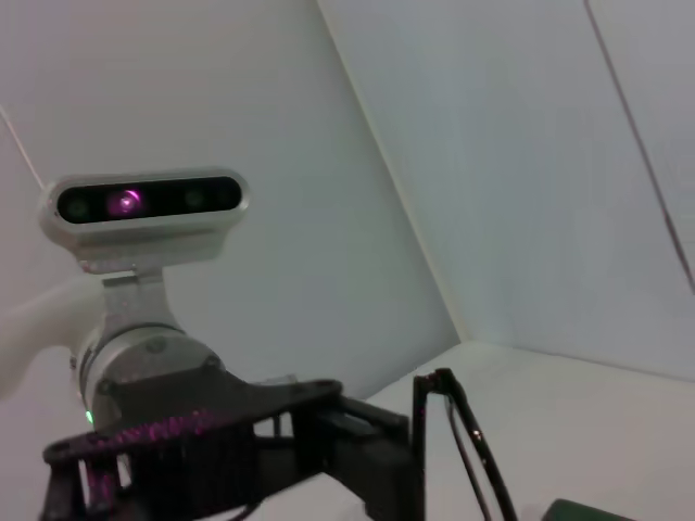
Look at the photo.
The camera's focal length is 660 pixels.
how far between the point at column 319, row 165 and the point at column 252, row 233
(Unit: centimetres)
Roughly 11.5 cm.
hey which is further back, the point at column 443, row 201 or the point at column 651, row 128
the point at column 443, row 201
Check: the point at column 174, row 299 nearer than 200 cm to camera?
yes
Report the depth value at the point at column 488, row 50. (Unit: centimetres)
About 58.4 cm.
How far off is the point at column 252, row 233 from whoever took this picture (centimetres)?
Estimated at 75.3 cm.
